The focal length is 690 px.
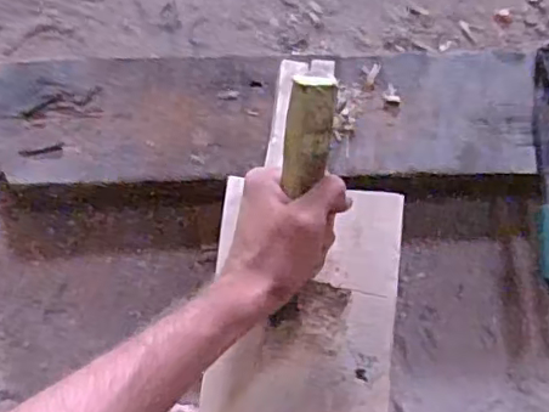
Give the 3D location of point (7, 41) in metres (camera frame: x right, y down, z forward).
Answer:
(-0.256, -0.157, 0.662)

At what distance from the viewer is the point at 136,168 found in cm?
56.3

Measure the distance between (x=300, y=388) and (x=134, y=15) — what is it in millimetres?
394

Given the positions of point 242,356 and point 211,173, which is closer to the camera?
point 242,356

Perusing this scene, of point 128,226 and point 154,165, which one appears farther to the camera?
point 128,226

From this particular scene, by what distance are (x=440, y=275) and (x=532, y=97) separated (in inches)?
6.84

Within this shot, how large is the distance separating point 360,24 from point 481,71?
0.475 feet

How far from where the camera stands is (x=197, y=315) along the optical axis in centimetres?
39.9

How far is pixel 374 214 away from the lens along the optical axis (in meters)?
0.513

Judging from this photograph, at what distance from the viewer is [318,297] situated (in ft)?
1.652

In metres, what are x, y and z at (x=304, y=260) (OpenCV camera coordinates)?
(0.019, 0.035, 0.434)

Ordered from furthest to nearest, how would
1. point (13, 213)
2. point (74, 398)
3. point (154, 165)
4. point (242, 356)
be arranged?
point (13, 213) → point (154, 165) → point (242, 356) → point (74, 398)

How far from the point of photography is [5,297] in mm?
620

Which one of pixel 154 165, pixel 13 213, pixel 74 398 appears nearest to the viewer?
pixel 74 398

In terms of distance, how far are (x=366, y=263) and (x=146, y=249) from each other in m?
0.225

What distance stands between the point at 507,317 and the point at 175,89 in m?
0.358

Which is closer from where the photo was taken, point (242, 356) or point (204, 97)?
point (242, 356)

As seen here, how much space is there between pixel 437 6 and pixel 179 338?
0.468m

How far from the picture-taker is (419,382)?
1.993 feet

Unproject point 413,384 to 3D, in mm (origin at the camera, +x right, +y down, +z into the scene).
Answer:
(123, 158, 607)

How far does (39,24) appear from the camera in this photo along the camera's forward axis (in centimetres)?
66.9

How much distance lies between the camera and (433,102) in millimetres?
588

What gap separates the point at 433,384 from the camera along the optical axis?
1.995ft
